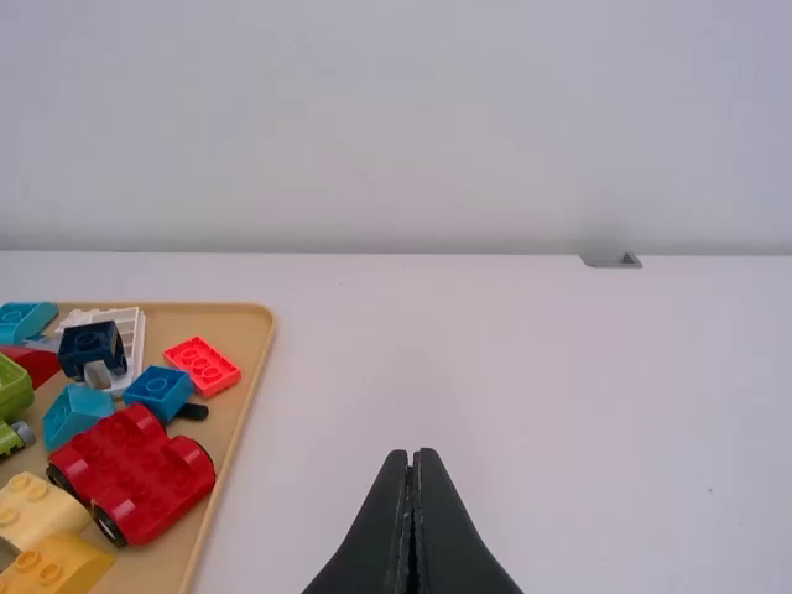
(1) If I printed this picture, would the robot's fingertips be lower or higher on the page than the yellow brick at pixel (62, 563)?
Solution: higher
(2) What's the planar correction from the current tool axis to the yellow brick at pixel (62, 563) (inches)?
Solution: 6.7 in to the left, 5.8 in down
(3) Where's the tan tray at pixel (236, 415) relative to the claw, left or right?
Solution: left
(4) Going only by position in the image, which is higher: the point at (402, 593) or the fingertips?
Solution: the fingertips
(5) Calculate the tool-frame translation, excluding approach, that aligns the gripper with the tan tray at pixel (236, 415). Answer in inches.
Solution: 4.8 in to the left, 6.1 in down
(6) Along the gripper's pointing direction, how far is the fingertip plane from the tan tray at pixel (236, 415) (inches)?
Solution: 8.1 in
